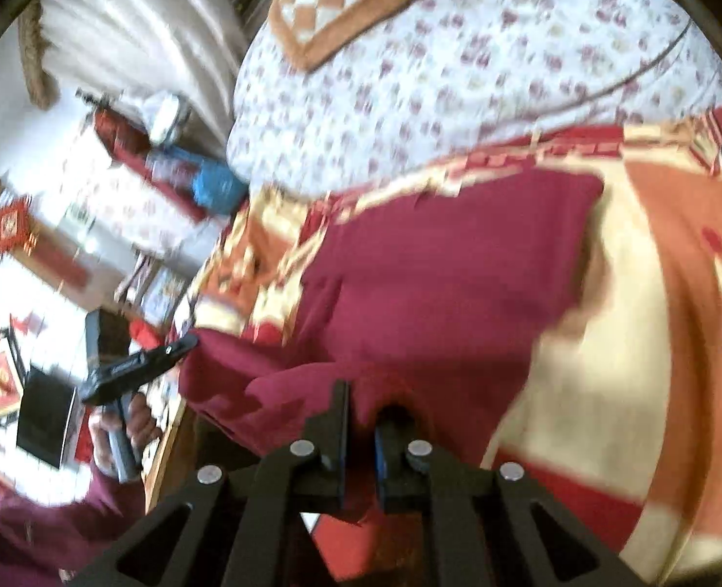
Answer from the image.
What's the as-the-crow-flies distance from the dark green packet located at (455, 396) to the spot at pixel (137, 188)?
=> I'd need a view that shows the dark green packet, and this one doesn't.
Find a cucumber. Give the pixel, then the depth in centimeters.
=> I can't find the cucumber in this picture.
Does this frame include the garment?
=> Yes.
